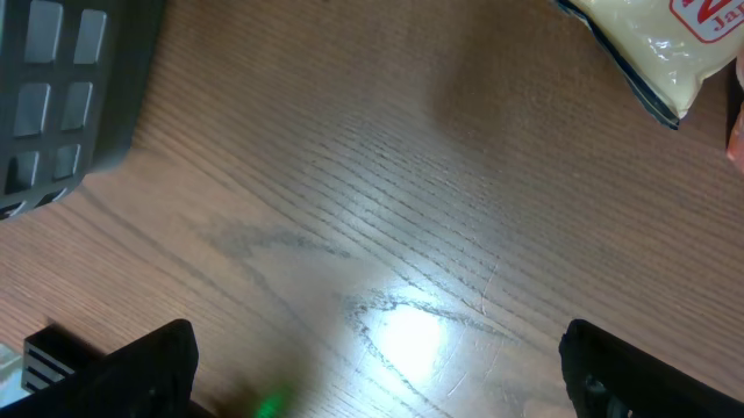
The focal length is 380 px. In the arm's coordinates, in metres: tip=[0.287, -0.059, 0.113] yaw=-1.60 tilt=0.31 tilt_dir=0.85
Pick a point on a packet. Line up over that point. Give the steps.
Packet: pixel (672, 40)
Where the gripper would land: (426, 213)
Offset right in the image ≈ 0.088 m
Offset up in the image ≈ 0.082 m
Image right, in the arm's axes = (cos(yaw), sin(yaw)) = (cos(-1.60), sin(-1.60)) = (-0.029, -1.000)
Image up, in the arm's axes = (-sin(yaw), cos(yaw)) = (1.000, -0.029)
Move = offset right × image right + offset up × image up = 0.088 × (-0.029, -1.000) + 0.082 × (1.000, -0.029) = (0.079, -0.090) m
Target = tip + move = (0.287, -0.059) + (0.079, -0.090) = (0.366, -0.149) m
Distance to move = √(0.079² + (-0.090)²) = 0.120 m
Already lined up (within 0.02 m)? 0.120 ≥ 0.02, so no
